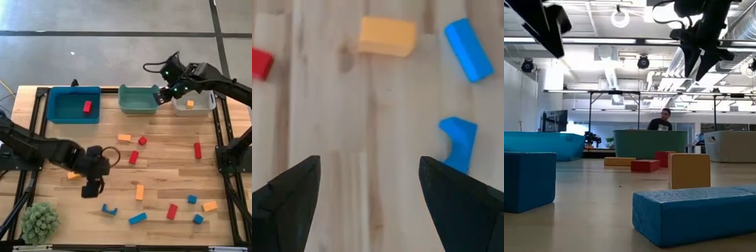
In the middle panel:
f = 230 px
Distance between the blue bar located at 468,48 and the blue arch block located at 458,142 please
Report lengths in centimeters.
Answer:
11.2 centimeters.
Give an estimate of the overall length of the orange block located at 387,36. Report lengths in centimeters.
Answer:
6.3 centimeters.
Could you estimate how far the blue bar located at 468,48 is from the camera? Report lengths in centimeters.
Answer:
26.5 centimeters.
